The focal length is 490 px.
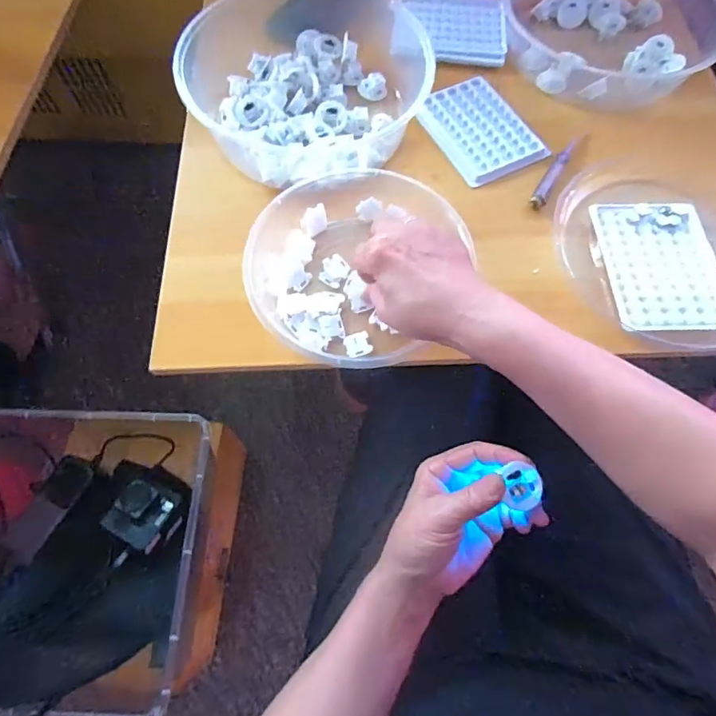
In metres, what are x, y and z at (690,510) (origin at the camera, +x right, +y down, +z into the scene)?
(0.196, 0.089, 0.305)

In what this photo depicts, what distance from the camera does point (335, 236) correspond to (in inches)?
18.07

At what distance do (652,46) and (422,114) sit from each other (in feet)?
0.908

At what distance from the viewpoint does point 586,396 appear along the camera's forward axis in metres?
0.314

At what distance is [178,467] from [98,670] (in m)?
0.242

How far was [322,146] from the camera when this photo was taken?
1.557ft

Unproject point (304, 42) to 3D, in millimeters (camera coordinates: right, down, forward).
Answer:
(-61, -354, 520)

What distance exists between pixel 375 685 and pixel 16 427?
55.0cm

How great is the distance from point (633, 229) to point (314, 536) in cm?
72.0

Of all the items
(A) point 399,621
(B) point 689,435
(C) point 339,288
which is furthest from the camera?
(C) point 339,288

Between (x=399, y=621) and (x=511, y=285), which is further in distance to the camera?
(x=511, y=285)

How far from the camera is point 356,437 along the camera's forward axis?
3.121 ft

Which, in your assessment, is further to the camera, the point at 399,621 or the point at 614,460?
the point at 399,621

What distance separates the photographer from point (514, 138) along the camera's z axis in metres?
0.492

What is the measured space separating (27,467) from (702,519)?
0.733 meters

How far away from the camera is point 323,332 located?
41.6 centimetres

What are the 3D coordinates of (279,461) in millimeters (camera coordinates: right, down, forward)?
(-147, 188, 926)

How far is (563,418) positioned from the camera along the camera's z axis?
32.7cm

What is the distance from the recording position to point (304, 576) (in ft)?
2.944

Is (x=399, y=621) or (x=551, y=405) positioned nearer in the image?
(x=551, y=405)

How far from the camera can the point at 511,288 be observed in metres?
0.444

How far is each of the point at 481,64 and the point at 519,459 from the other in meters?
0.446

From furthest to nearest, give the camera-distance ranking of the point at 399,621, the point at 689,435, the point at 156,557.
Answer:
the point at 156,557 > the point at 399,621 > the point at 689,435
